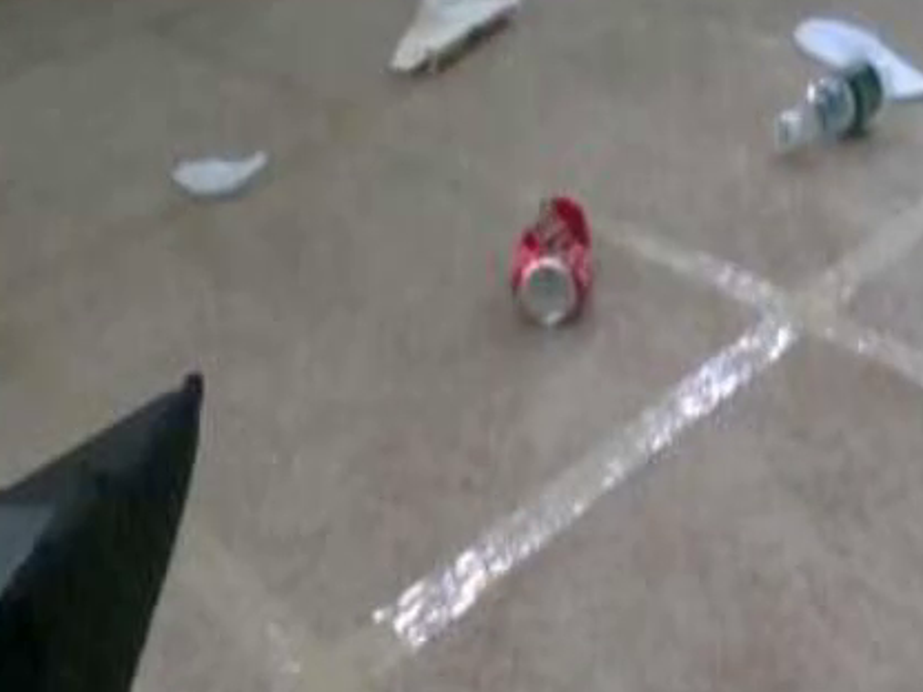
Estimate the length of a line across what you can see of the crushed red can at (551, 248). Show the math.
Physical size ≈ 11.9 cm
Edges: (551, 198), (551, 324)
Apparent size = 324 − 198 = 126 px
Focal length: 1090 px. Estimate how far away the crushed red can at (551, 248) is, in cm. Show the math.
Depth = focal length × physical size ÷ apparent size = 1090 × 11.9 ÷ 126 = 102.9 cm
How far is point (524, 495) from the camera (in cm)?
84.3
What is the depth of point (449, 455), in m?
0.888
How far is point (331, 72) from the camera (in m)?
1.589
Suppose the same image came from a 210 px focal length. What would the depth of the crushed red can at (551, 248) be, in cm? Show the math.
Depth = focal length × physical size ÷ apparent size = 210 × 11.9 ÷ 126 = 19.8 cm
